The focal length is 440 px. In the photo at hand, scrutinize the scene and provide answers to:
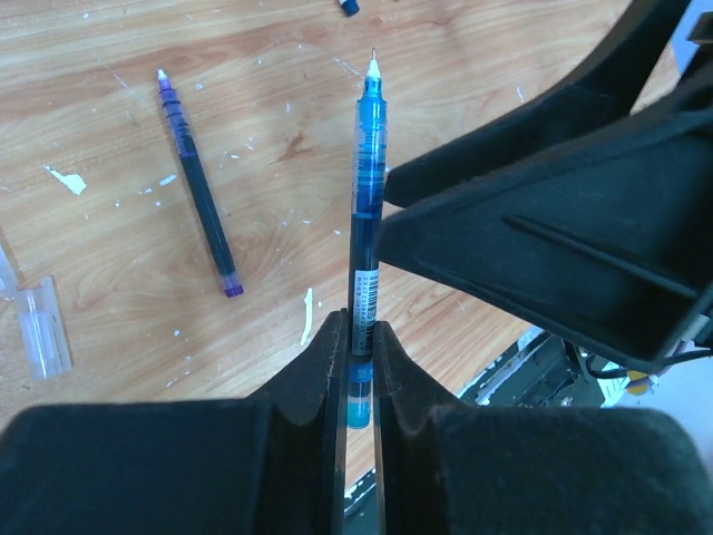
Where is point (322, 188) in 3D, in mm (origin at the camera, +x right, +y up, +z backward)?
(-25, 51, -267)

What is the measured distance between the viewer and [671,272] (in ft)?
0.359

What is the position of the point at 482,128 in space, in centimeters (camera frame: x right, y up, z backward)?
(4.4, 5.3, -16.0)

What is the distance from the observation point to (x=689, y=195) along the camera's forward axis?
0.341 feet

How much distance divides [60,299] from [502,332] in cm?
29.4

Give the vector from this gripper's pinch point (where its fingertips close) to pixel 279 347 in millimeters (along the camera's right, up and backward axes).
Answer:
(-48, -25, -101)

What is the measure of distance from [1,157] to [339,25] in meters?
0.199

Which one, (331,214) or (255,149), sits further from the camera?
(331,214)

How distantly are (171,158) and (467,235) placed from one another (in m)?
0.174

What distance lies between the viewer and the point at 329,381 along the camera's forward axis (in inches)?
3.54

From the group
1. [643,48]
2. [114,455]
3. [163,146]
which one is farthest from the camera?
[163,146]

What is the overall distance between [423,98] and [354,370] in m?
0.234

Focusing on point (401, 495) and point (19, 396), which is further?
point (19, 396)

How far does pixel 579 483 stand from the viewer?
0.031 m

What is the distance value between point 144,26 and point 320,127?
0.105 meters

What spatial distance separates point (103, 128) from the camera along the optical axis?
208 millimetres

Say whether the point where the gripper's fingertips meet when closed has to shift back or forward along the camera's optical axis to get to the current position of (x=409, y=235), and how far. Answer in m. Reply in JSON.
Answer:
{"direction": "back", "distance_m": 0.033}

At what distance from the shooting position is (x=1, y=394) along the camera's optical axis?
186 millimetres

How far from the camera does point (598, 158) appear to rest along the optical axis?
10.0 cm

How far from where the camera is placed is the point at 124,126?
21.3 centimetres

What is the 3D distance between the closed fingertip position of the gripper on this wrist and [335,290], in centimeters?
12.3

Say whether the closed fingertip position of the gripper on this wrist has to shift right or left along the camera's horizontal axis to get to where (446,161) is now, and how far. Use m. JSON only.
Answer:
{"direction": "right", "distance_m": 0.032}

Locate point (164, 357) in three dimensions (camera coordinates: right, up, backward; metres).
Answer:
(-0.101, -0.043, -0.220)

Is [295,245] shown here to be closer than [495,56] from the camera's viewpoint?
Yes

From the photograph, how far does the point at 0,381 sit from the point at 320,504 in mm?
190

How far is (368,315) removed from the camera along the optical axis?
139 millimetres

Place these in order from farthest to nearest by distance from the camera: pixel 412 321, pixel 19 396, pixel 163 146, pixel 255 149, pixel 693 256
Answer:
pixel 412 321
pixel 255 149
pixel 163 146
pixel 19 396
pixel 693 256
